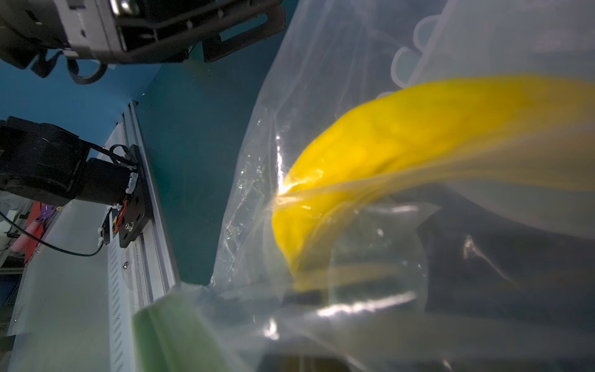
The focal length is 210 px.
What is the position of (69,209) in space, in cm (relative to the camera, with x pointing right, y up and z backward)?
(-60.4, -7.9, -55.4)

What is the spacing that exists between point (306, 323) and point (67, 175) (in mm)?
351

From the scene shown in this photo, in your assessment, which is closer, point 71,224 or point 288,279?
point 288,279

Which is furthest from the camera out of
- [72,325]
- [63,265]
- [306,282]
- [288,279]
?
[63,265]

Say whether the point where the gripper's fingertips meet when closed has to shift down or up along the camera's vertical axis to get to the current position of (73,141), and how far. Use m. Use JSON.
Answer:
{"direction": "up", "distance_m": 0.097}

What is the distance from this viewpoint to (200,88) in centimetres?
34.9

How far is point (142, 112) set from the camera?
1.558ft

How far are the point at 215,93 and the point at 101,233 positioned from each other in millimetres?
311

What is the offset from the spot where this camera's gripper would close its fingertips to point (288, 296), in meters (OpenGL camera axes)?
(-0.006, -0.021, -0.040)

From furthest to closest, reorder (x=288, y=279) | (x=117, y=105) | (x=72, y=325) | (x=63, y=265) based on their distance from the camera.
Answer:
(x=117, y=105) → (x=63, y=265) → (x=72, y=325) → (x=288, y=279)

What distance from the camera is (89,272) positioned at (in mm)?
361

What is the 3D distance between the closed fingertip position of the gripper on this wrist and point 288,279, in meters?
0.049

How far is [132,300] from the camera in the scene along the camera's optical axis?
264 mm

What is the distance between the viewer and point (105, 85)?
50.9 cm

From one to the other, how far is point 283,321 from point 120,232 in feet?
1.193

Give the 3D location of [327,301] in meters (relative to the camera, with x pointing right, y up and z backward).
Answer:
(0.017, -0.063, -0.113)

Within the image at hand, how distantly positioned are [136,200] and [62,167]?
87 millimetres

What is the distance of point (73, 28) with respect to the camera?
103 millimetres

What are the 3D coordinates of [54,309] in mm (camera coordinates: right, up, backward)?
(-460, -233, -396)

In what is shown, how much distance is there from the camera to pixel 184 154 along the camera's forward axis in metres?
0.311

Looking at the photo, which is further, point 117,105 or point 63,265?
point 117,105

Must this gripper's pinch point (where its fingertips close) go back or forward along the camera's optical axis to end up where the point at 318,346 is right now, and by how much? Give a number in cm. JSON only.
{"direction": "back", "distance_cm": 3.4}

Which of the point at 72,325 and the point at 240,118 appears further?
the point at 72,325

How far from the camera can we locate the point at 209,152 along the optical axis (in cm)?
27.4

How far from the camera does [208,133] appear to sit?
0.291m

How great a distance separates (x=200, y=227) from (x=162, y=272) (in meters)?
0.074

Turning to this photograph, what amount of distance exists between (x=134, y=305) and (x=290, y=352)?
0.984 feet
